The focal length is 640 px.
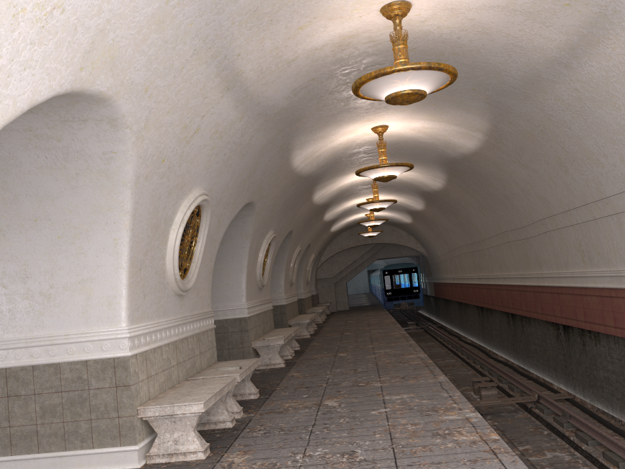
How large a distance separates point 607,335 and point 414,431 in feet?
16.7

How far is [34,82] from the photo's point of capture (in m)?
3.53

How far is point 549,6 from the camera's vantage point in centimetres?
578

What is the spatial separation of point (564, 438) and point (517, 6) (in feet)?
20.1

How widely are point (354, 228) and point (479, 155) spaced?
61.3ft

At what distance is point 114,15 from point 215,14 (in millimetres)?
1125

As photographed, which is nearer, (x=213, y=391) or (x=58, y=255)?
(x=58, y=255)

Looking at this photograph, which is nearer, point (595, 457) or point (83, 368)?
point (83, 368)

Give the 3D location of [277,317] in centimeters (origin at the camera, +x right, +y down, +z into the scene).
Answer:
(-97, 228, 1758)

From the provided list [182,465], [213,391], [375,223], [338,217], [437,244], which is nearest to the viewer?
[182,465]

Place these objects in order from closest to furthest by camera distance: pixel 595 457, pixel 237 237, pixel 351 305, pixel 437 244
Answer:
pixel 595 457
pixel 237 237
pixel 437 244
pixel 351 305

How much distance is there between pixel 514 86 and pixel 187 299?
4.76 metres

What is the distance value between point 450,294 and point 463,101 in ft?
55.8

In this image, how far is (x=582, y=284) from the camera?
33.0ft

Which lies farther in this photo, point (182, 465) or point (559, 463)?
point (559, 463)

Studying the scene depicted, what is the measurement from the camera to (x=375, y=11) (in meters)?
6.20

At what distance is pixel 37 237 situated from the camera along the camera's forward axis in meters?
5.64

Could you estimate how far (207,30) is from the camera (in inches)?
194

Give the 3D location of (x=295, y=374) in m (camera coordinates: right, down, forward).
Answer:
(-0.29, 2.30, 10.50)

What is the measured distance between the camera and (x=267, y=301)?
1420 centimetres

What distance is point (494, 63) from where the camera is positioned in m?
7.43

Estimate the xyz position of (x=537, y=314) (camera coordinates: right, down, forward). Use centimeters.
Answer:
(455, 162, 1293)

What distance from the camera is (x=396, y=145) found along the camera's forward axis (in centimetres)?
1259
